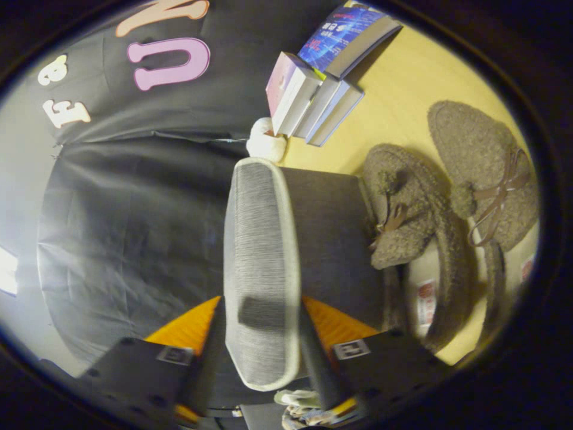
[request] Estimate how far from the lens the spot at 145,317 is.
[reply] 54.1 centimetres.
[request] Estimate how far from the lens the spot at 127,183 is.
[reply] 66.7 centimetres.
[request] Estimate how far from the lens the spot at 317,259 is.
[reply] 17.0 centimetres.
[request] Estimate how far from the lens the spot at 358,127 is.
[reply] 27.9 centimetres.
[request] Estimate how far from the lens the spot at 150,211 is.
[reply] 68.4 centimetres.
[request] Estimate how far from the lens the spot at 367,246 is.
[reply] 20.0 centimetres.
